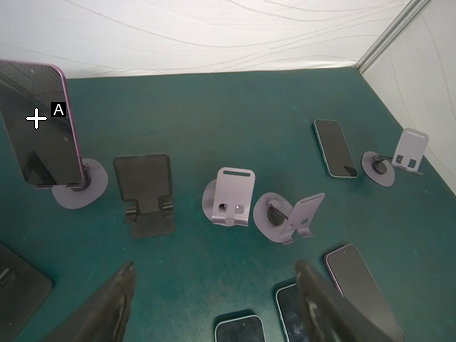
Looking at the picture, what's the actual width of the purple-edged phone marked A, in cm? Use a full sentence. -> A grasp on the purple-edged phone marked A requires a jaw opening of about 7.6 cm.
